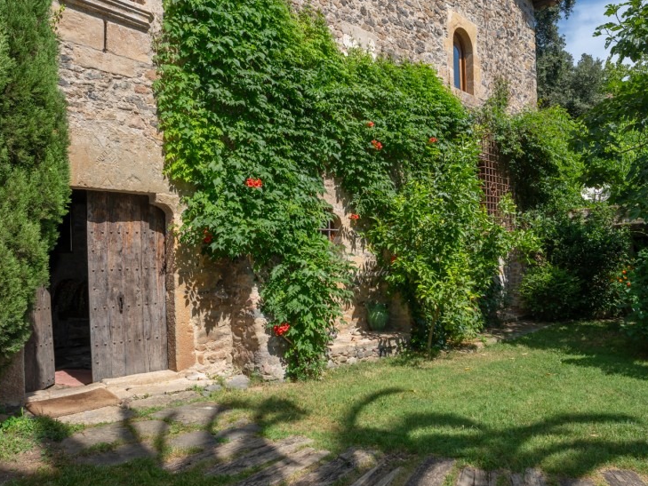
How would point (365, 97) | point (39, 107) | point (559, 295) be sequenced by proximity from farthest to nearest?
point (559, 295)
point (365, 97)
point (39, 107)

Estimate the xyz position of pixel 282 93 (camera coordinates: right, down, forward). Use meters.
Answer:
(-0.49, -1.79, 6.59)

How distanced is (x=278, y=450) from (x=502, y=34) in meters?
11.0

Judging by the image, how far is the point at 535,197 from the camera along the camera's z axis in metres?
11.4

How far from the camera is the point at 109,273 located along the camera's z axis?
5.76m

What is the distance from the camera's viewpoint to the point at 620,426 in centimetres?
433

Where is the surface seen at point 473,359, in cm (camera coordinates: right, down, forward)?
(208, 162, 742)

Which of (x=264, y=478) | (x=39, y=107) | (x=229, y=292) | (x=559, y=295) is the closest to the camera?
(x=264, y=478)

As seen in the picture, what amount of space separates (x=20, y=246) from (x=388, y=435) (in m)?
3.09

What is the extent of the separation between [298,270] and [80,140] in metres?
2.58

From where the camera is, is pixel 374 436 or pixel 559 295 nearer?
pixel 374 436

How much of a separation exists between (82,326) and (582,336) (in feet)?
26.8

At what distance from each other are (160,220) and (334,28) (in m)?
3.94

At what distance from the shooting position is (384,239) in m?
7.72

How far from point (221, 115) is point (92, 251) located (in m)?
2.00

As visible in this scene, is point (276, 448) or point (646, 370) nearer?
point (276, 448)

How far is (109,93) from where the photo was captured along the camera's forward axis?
5.51 meters

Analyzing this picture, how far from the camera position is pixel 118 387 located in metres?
5.52

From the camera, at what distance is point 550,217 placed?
11.2 m

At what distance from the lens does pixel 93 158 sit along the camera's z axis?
211 inches

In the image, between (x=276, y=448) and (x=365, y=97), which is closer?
(x=276, y=448)

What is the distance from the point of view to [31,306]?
435 centimetres

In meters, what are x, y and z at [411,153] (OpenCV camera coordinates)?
(1.34, -1.37, 8.31)
